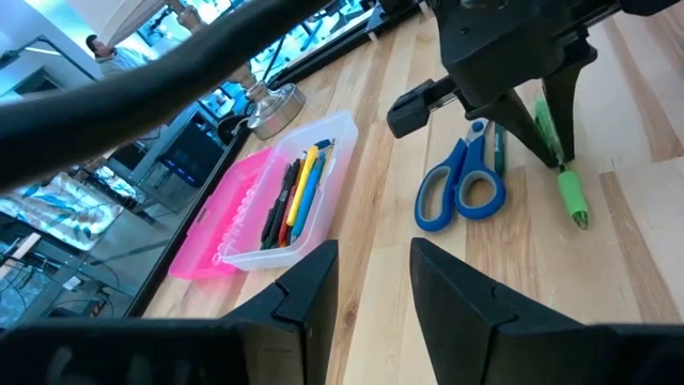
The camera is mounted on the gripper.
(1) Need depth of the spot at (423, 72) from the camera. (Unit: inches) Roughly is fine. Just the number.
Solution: 19
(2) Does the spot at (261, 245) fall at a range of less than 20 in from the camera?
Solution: yes
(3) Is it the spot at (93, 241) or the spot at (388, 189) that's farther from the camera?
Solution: spot at (93, 241)
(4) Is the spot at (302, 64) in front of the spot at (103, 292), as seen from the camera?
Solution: yes
